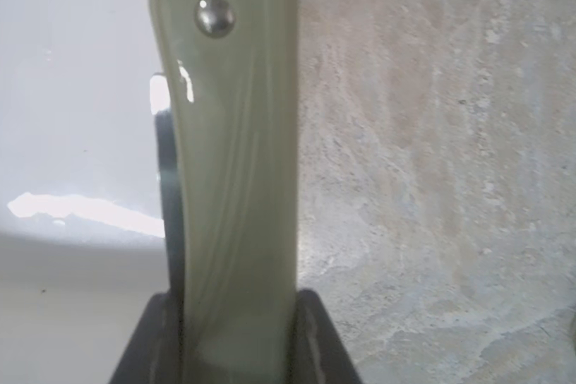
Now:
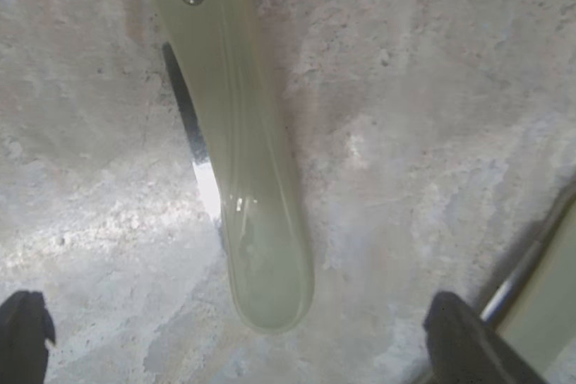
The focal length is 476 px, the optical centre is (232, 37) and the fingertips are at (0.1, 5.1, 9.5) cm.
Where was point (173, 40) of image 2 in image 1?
out of view
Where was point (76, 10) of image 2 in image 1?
[571, 130]
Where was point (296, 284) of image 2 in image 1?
out of view
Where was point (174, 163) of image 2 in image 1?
[575, 238]
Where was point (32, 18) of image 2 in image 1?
[544, 122]
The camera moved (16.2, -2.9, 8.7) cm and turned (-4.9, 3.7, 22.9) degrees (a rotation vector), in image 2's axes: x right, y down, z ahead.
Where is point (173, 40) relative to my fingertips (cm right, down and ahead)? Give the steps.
Same point in image 1: out of view, so can't triangulate
Estimated depth ≈ 11.0 cm
Right of the camera = (x - centre x) * depth / focal length = (173 - 232) * 11.0 / 476 = -1.4 cm
Down from the camera = (y - centre y) * depth / focal length = (40 - 37) * 11.0 / 476 = 0.1 cm
From the fingertips = (right, down, depth) - fingertips = (-1.4, 0.1, 11.0) - (0.1, 5.1, 9.5) = (-1.5, -5.0, 1.5) cm
Between the fingers? no
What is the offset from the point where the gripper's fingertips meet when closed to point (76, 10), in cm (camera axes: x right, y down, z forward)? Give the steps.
Same point in image 1: (571, 130)
Lens distortion: small
Without the rotation = (571, 130) rotated by (4.9, -3.7, -22.9) degrees = (528, -40)
Parallax in x = 528 - 76 = 452 px
Pixels from centre = 528 - 232 = 296 px
Depth = (focal length * move right - pixels from centre * move ahead) / parallax = (476 * 16.2 - 296 * 8.7) / 452 = (7711.2 - 2575.2) / 452 = 5136 / 452 = 11.4 cm
Right of the camera = (x - centre x) * depth / focal length = (76 - 232) * 11.4 / 476 = -3.7 cm
Down from the camera = (y - centre y) * depth / focal length = (10 - 37) * 11.4 / 476 = -0.6 cm
From the fingertips = (right, down, depth) - fingertips = (-3.7, -0.6, 11.4) - (0.1, 5.1, 9.5) = (-3.8, -5.7, 1.9) cm
Between the fingers? no
